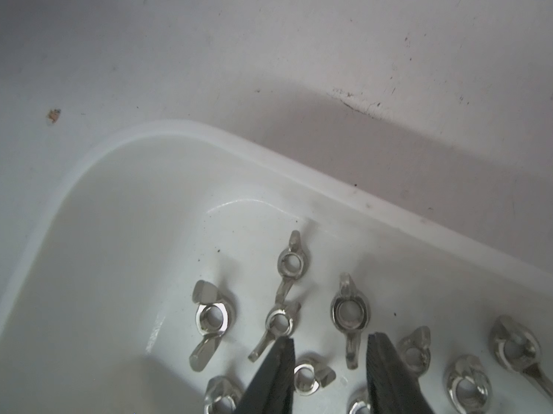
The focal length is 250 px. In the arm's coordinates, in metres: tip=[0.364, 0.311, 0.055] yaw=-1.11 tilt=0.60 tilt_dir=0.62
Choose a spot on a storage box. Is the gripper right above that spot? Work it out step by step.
Storage box: at (172, 129)
Going straight down, the gripper lands at: (321, 313)
Error right in the picture ≈ -0.048 m
Error up in the picture ≈ 0.070 m
Picture right, in the arm's axes = (cos(yaw), sin(yaw)) = (cos(-1.11), sin(-1.11)) = (0.445, -0.896)
Picture up, in the arm's axes = (-sin(yaw), cos(yaw)) = (0.896, 0.445)
Move = error right × picture right + error up × picture up = -0.048 × (0.445, -0.896) + 0.070 × (0.896, 0.445) = (0.041, 0.074) m
Target = tip + move = (0.364, 0.311) + (0.041, 0.074) = (0.405, 0.385) m
Distance to move = √(0.041² + 0.074²) = 0.085 m
Lined up (within 0.02 m)? 0.085 ≥ 0.02, so no
